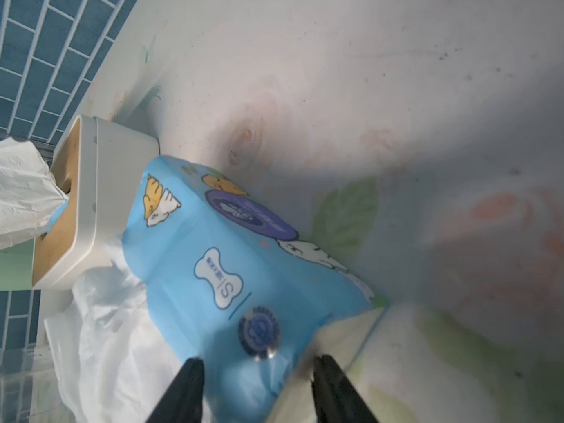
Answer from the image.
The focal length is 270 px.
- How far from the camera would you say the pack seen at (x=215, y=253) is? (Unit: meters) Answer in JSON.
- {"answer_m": 0.095}
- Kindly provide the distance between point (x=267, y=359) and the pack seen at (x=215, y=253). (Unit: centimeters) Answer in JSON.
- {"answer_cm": 3.6}
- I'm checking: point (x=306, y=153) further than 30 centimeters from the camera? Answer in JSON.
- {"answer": false}
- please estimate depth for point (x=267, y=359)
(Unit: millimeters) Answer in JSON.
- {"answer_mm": 76}
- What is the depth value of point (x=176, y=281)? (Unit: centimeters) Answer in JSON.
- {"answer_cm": 10.0}
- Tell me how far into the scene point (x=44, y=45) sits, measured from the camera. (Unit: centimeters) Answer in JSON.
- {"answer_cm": 46.1}
